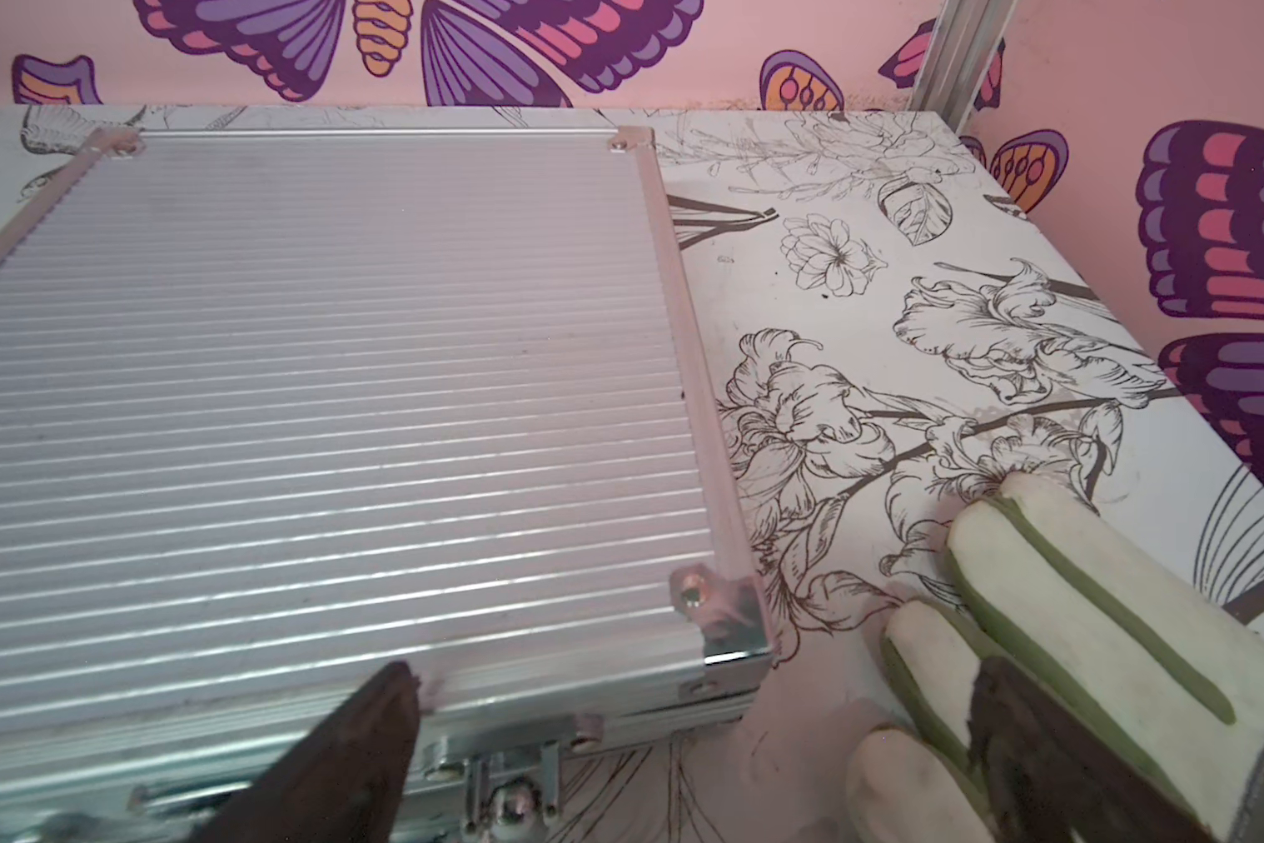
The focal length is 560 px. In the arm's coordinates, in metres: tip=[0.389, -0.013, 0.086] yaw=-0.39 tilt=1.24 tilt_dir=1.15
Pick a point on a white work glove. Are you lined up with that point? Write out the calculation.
White work glove: pixel (1166, 676)
Going straight down, the gripper lands at: (673, 793)
Error right in the picture ≈ 0.147 m
Error up in the picture ≈ 0.028 m
Picture right, in the arm's axes = (cos(yaw), sin(yaw)) = (cos(-0.39), sin(-0.39)) = (0.925, -0.380)
Picture up, in the arm's axes = (-sin(yaw), cos(yaw)) = (0.380, 0.925)
Move = error right · picture right + error up · picture up = 0.147 · (0.925, -0.380) + 0.028 · (0.380, 0.925) = (0.147, -0.030) m
New position = tip + move = (0.389, -0.013) + (0.147, -0.030) = (0.536, -0.043) m
Length of the move = √(0.147² + (-0.030)²) = 0.150 m
Lined up (within 0.02 m)? 0.150 ≥ 0.02, so no
